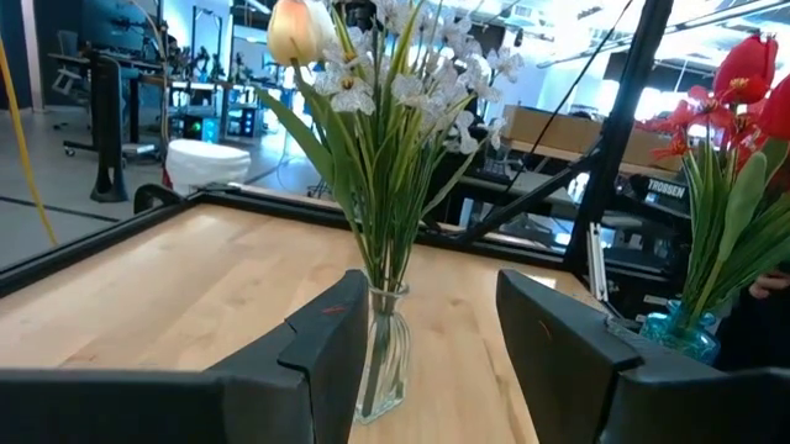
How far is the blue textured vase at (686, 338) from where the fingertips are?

roughly 31.8cm

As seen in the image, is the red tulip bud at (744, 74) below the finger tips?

No.

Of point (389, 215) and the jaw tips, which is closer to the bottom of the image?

The jaw tips are closer to the bottom edge than point (389, 215).

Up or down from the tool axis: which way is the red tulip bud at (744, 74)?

In the end effector's frame, pointing straight at the red tulip bud at (744, 74) requires the gripper to move up.

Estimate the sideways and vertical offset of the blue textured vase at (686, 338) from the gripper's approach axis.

Move the gripper 22.5cm to the right and 14.1cm down.

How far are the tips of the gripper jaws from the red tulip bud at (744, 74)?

Looks like 30.5cm.

